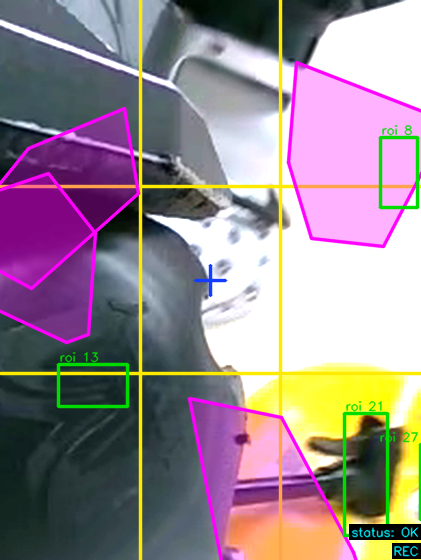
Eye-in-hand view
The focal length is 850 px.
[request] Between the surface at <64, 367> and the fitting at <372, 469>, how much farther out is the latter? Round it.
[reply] 8in
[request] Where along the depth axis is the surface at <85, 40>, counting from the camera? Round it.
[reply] 3in
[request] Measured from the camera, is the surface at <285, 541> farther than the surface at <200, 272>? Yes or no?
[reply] yes
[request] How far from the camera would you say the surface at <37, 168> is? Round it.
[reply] 3in
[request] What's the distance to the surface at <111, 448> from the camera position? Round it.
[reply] 3in
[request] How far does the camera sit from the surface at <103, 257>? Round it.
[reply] 3in
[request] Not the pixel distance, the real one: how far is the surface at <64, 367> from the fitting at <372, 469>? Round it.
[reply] 8in
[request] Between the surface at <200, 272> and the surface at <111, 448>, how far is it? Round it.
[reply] 1in
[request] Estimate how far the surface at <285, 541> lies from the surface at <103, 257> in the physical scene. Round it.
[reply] 8in
